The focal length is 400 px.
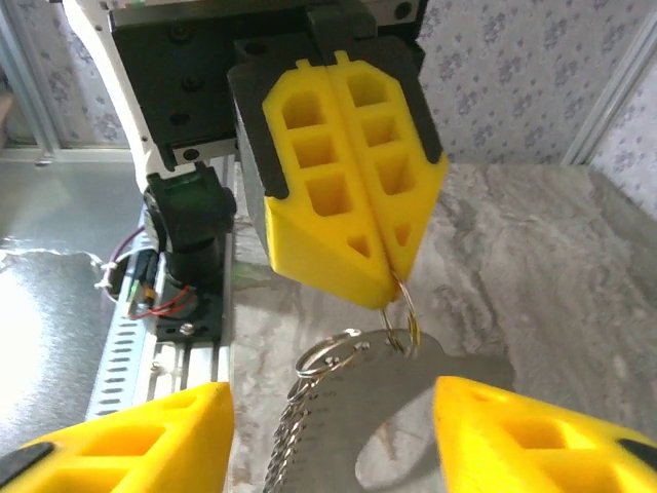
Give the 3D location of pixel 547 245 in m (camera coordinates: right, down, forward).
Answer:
(0.337, -0.002, 0.617)

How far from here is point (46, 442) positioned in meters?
0.066

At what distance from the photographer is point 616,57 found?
2.398 feet

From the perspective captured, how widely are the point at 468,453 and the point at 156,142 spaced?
12.7cm

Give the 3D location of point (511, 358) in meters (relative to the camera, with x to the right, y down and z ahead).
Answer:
(0.211, 0.130, 0.462)

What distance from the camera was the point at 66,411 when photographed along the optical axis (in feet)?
1.216

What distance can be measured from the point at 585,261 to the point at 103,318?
661 millimetres

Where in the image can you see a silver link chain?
(293,431)

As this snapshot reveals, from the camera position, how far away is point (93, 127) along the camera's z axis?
670 millimetres

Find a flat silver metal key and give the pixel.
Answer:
[352,401]

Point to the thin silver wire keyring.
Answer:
[401,308]

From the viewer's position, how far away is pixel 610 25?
687mm

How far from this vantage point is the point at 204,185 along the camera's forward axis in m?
0.408

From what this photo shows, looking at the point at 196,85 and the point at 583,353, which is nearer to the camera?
the point at 196,85

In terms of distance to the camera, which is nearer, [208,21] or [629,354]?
[208,21]

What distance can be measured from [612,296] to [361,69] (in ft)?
1.967

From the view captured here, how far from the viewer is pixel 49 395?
14.91 inches

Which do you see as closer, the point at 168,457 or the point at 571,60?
the point at 168,457

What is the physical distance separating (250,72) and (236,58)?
14 mm

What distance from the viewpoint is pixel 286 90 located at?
103 millimetres
